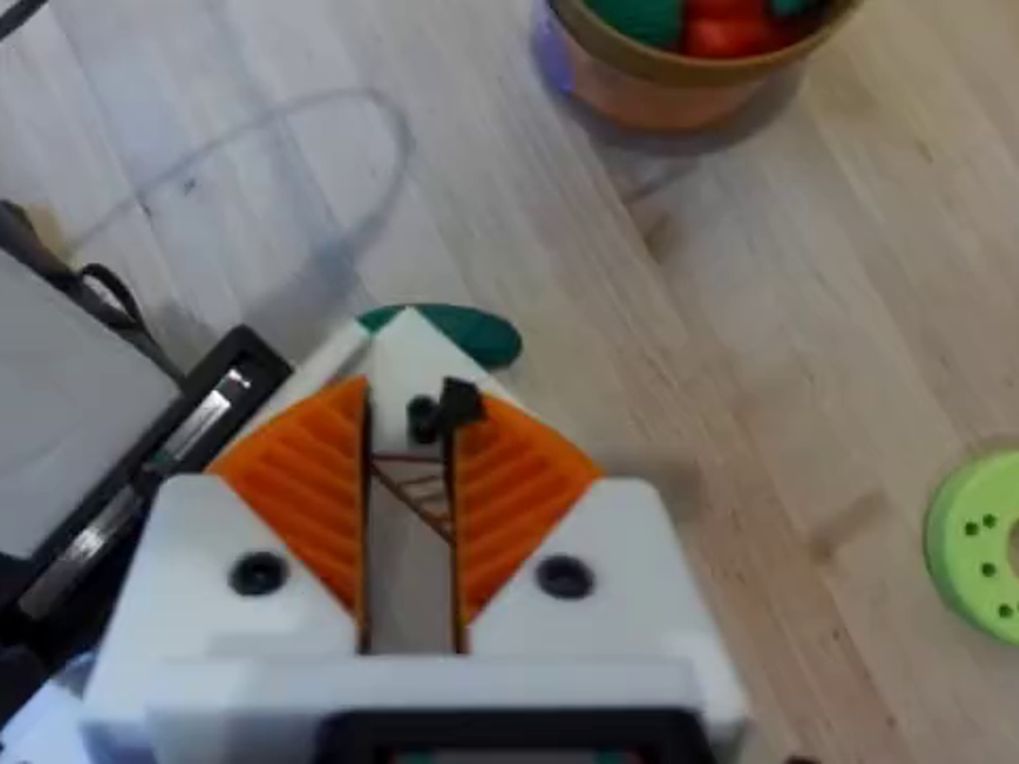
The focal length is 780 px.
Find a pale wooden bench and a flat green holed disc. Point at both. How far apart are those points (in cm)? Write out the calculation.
Pale wooden bench: at (814, 338), depth: about 38.6 cm
Flat green holed disc: at (1005, 540), depth: about 35.2 cm
Offset in the image plane: about 11.5 cm
Depth offset = 38.6 - 35.2 = 3.4 cm
Straight-line distance = sqrt(offset in the image plane^2 + depth offset^2) = sqrt(11.5^2 + 3.4^2) = 12.0 cm
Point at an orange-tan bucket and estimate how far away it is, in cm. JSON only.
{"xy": [686, 79], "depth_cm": 31.8}
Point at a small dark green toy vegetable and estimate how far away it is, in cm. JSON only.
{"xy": [487, 338], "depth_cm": 37.0}
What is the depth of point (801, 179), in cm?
39.4
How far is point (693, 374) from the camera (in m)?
0.388
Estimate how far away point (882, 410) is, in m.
0.380
